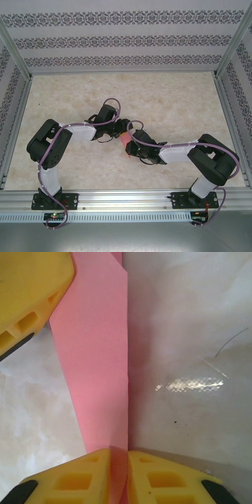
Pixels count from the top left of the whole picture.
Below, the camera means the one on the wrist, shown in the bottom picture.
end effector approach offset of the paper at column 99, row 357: 21 mm
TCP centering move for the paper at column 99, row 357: 10 mm left / 41 mm up
